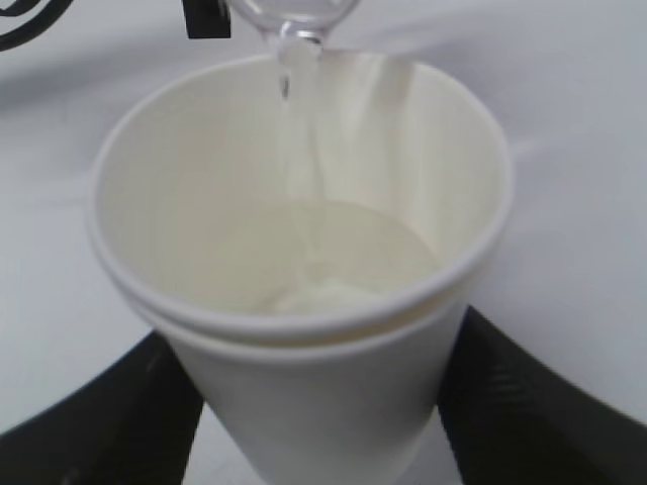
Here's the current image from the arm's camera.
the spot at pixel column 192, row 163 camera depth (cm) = 11.3
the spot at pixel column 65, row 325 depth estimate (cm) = 22.1
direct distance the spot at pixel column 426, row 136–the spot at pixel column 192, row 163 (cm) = 5.3
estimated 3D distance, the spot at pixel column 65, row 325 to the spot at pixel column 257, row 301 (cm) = 12.4
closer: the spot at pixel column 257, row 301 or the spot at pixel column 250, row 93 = spot at pixel column 250, row 93
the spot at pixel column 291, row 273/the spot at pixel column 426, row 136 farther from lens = spot at pixel column 291, row 273
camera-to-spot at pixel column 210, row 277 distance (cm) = 12.7
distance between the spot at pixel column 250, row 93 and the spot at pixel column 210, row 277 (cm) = 4.7
